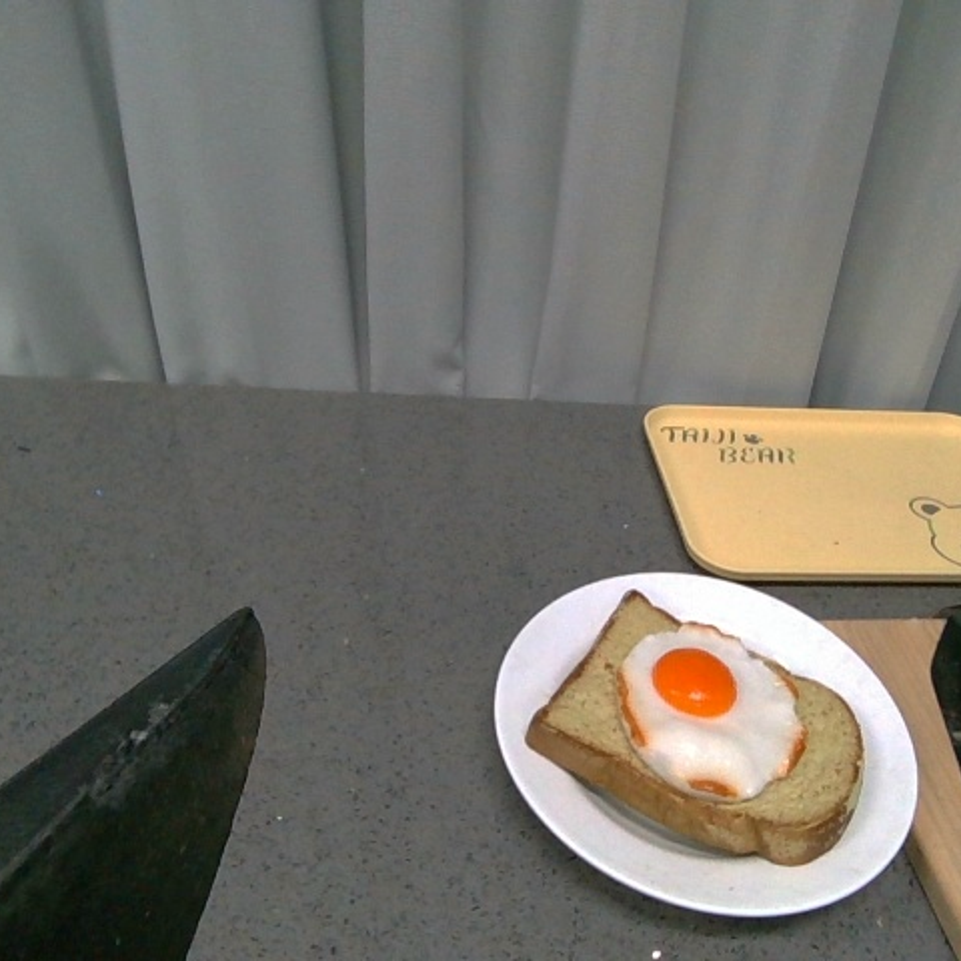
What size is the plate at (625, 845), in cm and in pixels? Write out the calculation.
Actual size: about 19.8 cm
Edges: (509, 646), (902, 842)
Size in the image = sqrt((902 - 509)^2 + (842 - 646)^2) = 439 px
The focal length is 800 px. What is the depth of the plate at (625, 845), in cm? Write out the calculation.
Depth = focal length * actual size / size in the image = 800 * 19.8 / 439 = 36.1 cm
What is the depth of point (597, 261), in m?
0.65
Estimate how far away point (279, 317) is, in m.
0.69
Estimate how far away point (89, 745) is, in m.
0.07
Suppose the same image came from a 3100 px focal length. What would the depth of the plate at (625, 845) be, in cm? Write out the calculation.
Depth = focal length * actual size / size in the image = 3100 * 19.8 / 439 = 139.8 cm
